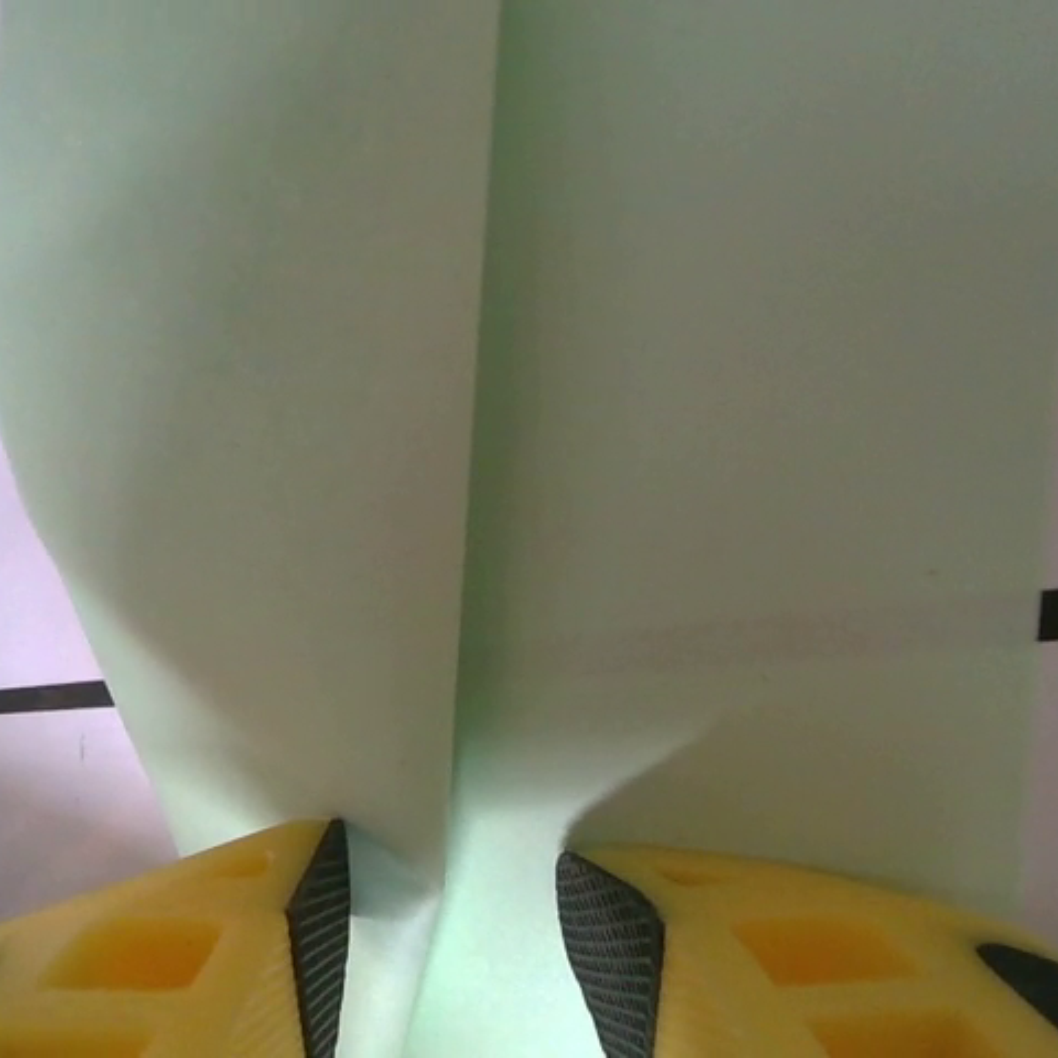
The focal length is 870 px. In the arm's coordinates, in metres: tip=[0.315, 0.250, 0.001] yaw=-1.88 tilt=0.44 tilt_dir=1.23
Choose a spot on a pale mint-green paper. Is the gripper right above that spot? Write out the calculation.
Pale mint-green paper: at (765, 325)
Spot straight below the gripper: (479, 859)
Gap right in the image ≈ 0.022 m
Gap up in the image ≈ 0.059 m
Image right, in the arm's axes = (cos(yaw), sin(yaw)) = (cos(-1.88), sin(-1.88)) = (-0.304, -0.953)
Image up, in the arm's axes = (-sin(yaw), cos(yaw)) = (0.953, -0.304)
Move = gap right × image right + gap up × image up = 0.022 × (-0.304, -0.953) + 0.059 × (0.953, -0.304) = (0.050, -0.039) m
Goal = tip + move = (0.315, 0.250) + (0.050, -0.039) = (0.365, 0.211) m
Length of the move = √(0.050² + (-0.039)²) = 0.063 m
Lined up (within 0.02 m)? 0.063 ≥ 0.02, so no
